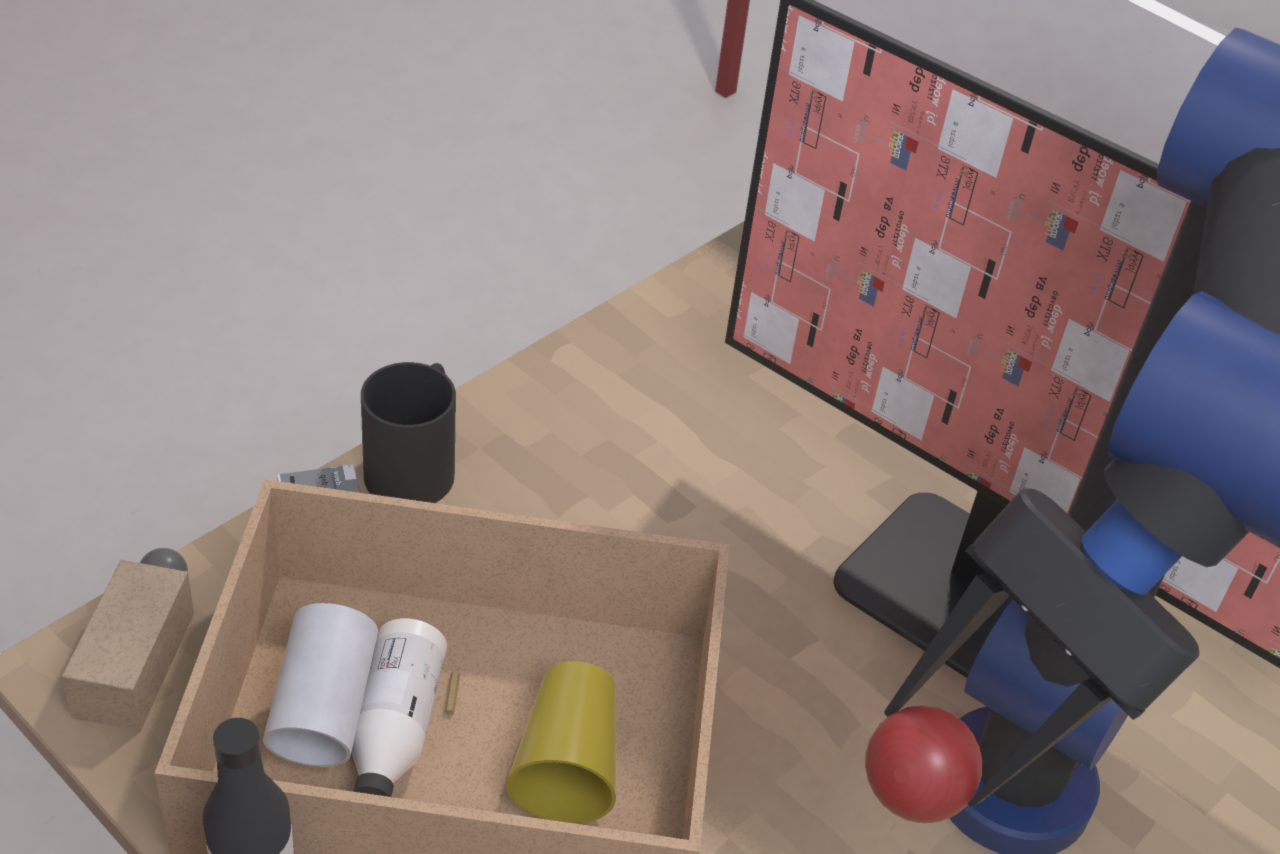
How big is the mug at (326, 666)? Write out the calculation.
Physical span ≈ 13.0 cm
Opposite edges: (302, 764), (342, 606)
Span in the image = √((342 − 302)² + (764 − 606)²) = 163 px
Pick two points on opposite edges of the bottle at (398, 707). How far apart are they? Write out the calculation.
Physical span ≈ 5.5 cm
Opposite edges: (363, 700), (430, 715)
Span in the image = √((430 − 363)² + (715 − 700)²) = 69 px
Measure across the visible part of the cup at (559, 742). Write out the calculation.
Physical span ≈ 7.5 cm
Opposite edges: (520, 742), (615, 742)
Span in the image = 615 − 520 = 95 px
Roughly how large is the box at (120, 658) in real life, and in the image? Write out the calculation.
Physical span ≈ 13.9 cm
Opposite edges: (93, 721), (162, 567)
Span in the image = √((162 − 93)² + (721 − 567)²) = 169 px
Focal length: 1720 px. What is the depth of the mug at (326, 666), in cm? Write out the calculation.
Depth = focal length × physical span / span in the image = 1720 × 13.0 / 163 = 137.2 cm
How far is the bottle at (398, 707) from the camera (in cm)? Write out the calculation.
Depth = focal length × physical span / span in the image = 1720 × 5.5 / 69 = 137.1 cm
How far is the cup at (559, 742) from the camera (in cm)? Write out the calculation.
Depth = focal length × physical span / span in the image = 1720 × 7.5 / 95 = 135.8 cm
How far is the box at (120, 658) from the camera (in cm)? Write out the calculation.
Depth = focal length × physical span / span in the image = 1720 × 13.9 / 169 = 141.5 cm
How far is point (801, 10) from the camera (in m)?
1.362
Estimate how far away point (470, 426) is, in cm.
170.2
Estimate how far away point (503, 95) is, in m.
3.514
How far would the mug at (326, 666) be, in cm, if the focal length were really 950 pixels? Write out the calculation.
Depth = focal length × physical span / span in the image = 950 × 13.0 / 163 = 75.8 cm
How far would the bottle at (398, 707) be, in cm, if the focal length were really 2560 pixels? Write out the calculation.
Depth = focal length × physical span / span in the image = 2560 × 5.5 / 69 = 204.1 cm
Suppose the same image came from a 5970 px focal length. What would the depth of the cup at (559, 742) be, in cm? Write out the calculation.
Depth = focal length × physical span / span in the image = 5970 × 7.5 / 95 = 471.3 cm
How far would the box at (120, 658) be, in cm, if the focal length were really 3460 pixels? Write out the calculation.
Depth = focal length × physical span / span in the image = 3460 × 13.9 / 169 = 284.6 cm
